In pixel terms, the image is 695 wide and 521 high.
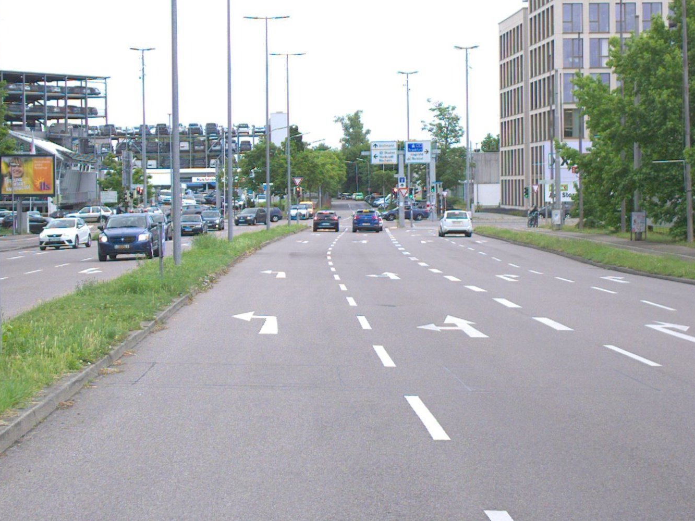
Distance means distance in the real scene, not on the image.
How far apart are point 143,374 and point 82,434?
4.58 m

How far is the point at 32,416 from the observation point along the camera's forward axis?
1248 centimetres

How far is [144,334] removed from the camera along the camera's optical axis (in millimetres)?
20887

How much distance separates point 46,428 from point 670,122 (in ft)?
205

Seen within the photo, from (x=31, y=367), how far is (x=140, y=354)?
4792 millimetres

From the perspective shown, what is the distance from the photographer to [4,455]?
11.1 meters

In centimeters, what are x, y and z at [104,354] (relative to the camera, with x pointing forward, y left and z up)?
(1706, 232, -89)

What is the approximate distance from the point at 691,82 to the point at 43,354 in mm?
58850

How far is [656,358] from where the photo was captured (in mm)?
20437

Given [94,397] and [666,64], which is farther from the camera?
[666,64]

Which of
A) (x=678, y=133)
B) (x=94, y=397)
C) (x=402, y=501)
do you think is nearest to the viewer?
(x=402, y=501)

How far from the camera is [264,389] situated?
52.0 feet

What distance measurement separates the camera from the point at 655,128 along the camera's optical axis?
7353 cm

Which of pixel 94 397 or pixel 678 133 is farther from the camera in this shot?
pixel 678 133

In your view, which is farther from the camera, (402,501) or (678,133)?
(678,133)

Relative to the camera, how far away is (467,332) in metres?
24.3

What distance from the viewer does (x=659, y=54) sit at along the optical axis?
248 ft

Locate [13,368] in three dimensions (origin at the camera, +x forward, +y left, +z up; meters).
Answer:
(15.59, 2.92, -0.94)

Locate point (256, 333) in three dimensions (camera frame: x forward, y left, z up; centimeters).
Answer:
(2328, 119, -94)

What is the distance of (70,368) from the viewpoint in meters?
15.4

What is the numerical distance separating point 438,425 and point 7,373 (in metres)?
3.74

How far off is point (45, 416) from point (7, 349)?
12.5 feet

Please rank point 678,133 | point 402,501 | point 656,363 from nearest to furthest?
point 402,501, point 656,363, point 678,133
